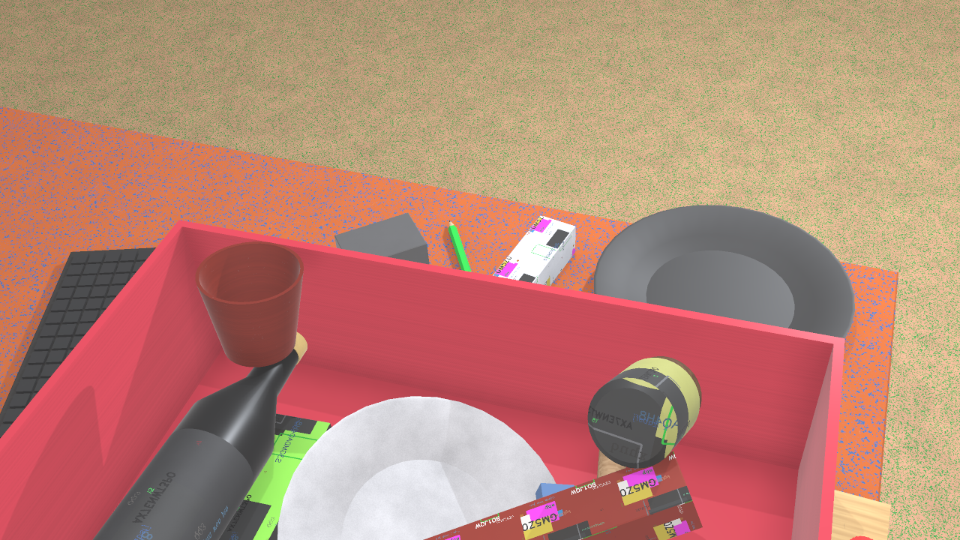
Q: From where this photo was taken, how far away is the jar at pixel (644, 412) in mm?
A: Maybe 700 millimetres.
Q: From the camera, how far is pixel (3, 538) in mm?
A: The camera is 754 millimetres from pixel (3, 538).
Q: Distance of pixel (70, 292) from the lens in mm?
A: 1086 millimetres from the camera.
Q: What's the distance between the plate at pixel (729, 268) and the cup at pixel (253, 280) in mm?
A: That's roughly 516 millimetres.
Q: Which sits in front relative to the camera, the cup at pixel (253, 280) or the plate at pixel (729, 268)?
A: It's the cup.
